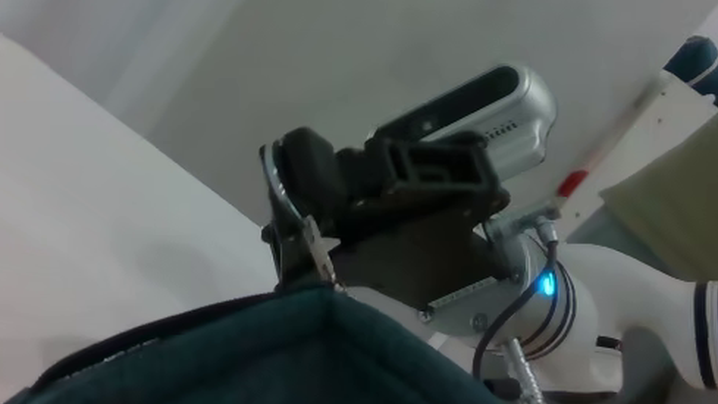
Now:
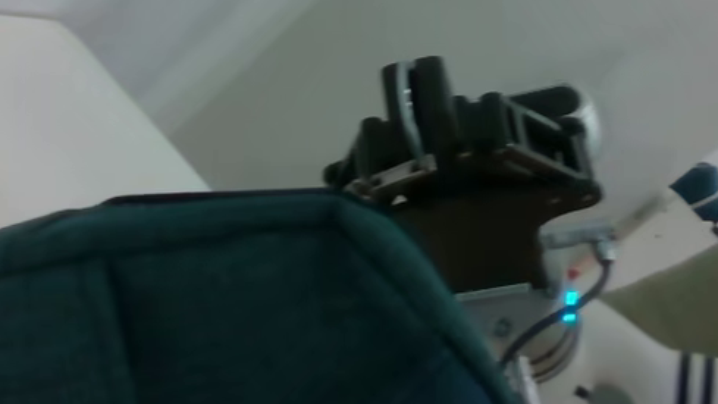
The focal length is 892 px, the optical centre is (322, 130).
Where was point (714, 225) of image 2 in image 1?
[716, 97]
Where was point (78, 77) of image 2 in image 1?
[28, 87]
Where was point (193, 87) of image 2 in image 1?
[164, 68]
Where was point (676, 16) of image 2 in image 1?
out of view
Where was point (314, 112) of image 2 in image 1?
[293, 67]
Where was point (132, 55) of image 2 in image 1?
[88, 50]
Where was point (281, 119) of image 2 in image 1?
[261, 82]
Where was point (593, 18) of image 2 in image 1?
out of view
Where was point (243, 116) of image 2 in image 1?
[222, 86]
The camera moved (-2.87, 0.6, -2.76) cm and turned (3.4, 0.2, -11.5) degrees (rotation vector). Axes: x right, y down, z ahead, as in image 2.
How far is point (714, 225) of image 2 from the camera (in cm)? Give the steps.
In image 1: (716, 97)
Lens distortion: small
Without the rotation = (716, 97) rotated by (-3.4, -0.2, 11.5) degrees = (707, 229)
Shift in x = 707 - 714 = -7 px, too small to triangulate
Depth: about 177.6 cm
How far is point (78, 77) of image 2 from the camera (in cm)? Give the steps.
In image 1: (28, 87)
Lens distortion: small
Without the rotation = (28, 87) rotated by (-3.4, -0.2, 11.5) degrees = (35, 82)
Shift in x = 35 - 78 = -43 px
Pixels from centre = 35 - 322 = -287 px
Depth = (focal length * move right - pixels from centre * move ahead) / shift = (892 * (-2.87) - (-287) * (-2.76)) / (-43) = (-2560.04 - 792.12) / (-43) = -3352.16 / (-43) = 78.0 cm
